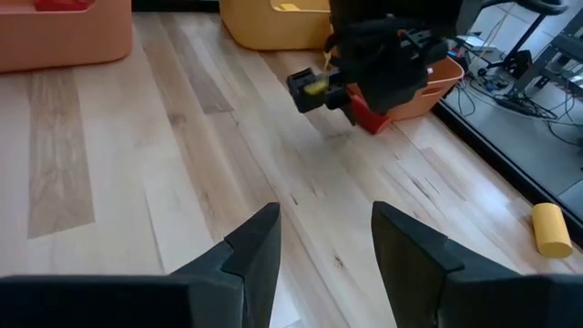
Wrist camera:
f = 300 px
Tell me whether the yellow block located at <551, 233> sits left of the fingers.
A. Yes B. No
B
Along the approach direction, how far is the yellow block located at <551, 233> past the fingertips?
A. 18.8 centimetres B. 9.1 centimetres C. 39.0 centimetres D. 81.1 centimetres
A
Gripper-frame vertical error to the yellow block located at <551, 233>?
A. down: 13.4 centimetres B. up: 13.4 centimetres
A
